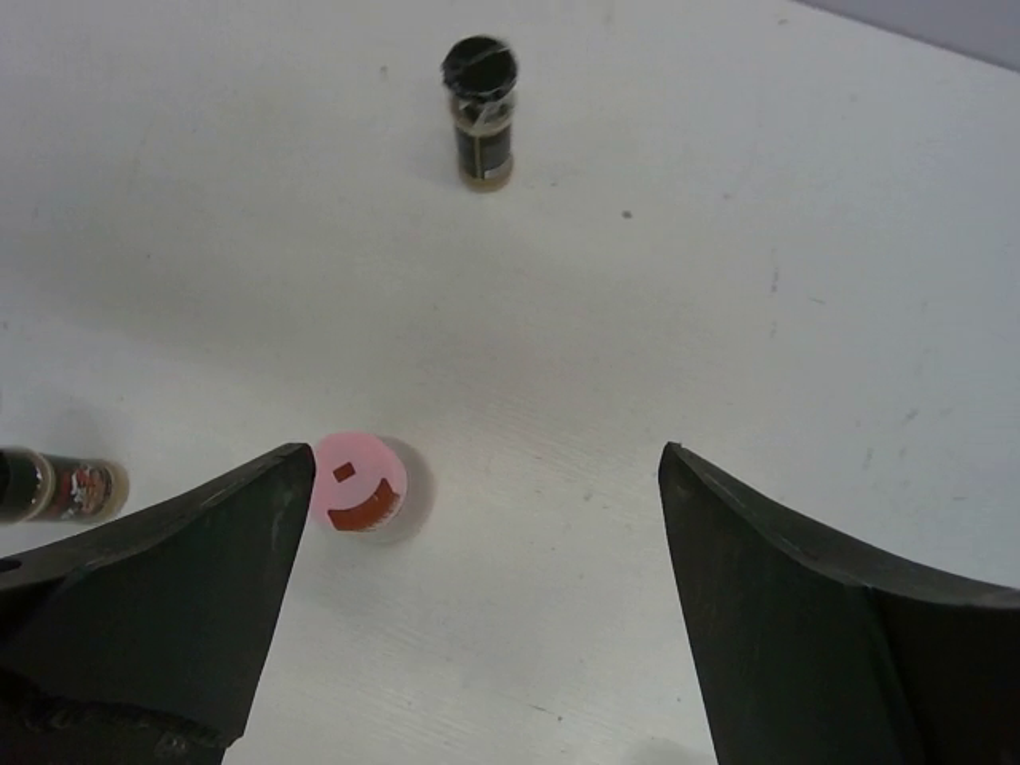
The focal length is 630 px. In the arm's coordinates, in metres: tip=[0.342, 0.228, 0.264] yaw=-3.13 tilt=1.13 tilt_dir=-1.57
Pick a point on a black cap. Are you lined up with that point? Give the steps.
Black cap: at (480, 64)
Where the gripper would land if it went straight down: (493, 512)
Gap right in the image ≈ -0.009 m
Gap up in the image ≈ 0.234 m
Image right, in the arm's axes = (cos(yaw), sin(yaw)) = (cos(-3.13), sin(-3.13)) = (-1.000, -0.012)
Image up, in the arm's axes = (-sin(yaw), cos(yaw)) = (0.012, -1.000)
Move = gap right × image right + gap up × image up = -0.009 × (-1.000, -0.012) + 0.234 × (0.012, -1.000) = (0.012, -0.234) m
Target = tip + move = (0.342, 0.228) + (0.012, -0.234) = (0.354, -0.006) m
Length of the move = √(0.012² + (-0.234)²) = 0.234 m
Lined up (within 0.02 m)? 0.234 ≥ 0.02, so no
